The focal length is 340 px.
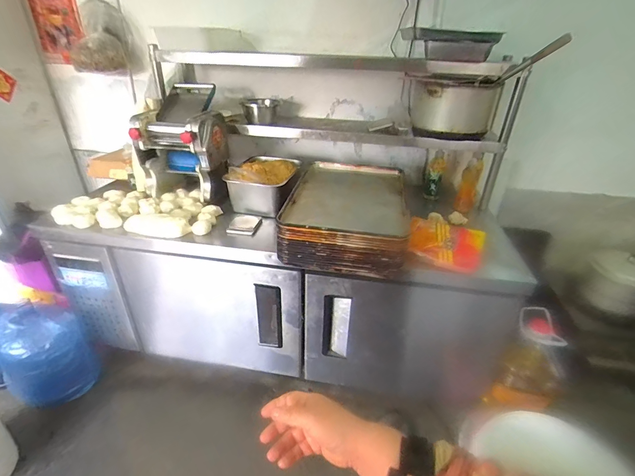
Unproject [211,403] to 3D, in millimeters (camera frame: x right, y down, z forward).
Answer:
(-460, 716, 1472)

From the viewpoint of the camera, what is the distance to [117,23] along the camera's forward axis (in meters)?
1.641

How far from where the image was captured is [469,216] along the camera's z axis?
1450mm

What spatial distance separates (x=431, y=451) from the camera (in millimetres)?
384

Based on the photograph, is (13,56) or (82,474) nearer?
(82,474)

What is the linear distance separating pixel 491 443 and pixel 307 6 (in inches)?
68.94

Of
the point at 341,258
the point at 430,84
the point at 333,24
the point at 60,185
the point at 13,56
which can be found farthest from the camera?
the point at 60,185

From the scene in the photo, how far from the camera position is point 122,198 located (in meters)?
1.450

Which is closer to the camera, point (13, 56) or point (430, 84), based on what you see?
point (430, 84)

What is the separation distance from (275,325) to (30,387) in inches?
43.56

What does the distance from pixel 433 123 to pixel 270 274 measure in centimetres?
87.2

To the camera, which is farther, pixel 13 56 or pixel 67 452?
pixel 13 56

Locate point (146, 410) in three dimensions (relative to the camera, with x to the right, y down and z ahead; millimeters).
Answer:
(-738, 742, 1462)

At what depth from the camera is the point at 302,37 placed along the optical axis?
5.086ft

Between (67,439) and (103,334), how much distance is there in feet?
1.394

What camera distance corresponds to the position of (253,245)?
54.32 inches

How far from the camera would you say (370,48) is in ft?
4.901

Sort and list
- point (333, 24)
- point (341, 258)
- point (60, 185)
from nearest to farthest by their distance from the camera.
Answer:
point (341, 258), point (333, 24), point (60, 185)

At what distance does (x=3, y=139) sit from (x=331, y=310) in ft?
5.870

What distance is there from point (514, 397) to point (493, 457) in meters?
0.797

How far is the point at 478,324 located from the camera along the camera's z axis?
5.056 feet

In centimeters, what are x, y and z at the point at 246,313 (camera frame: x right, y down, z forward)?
(-28.4, 30.0, 135.4)

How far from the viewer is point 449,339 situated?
1.607 meters
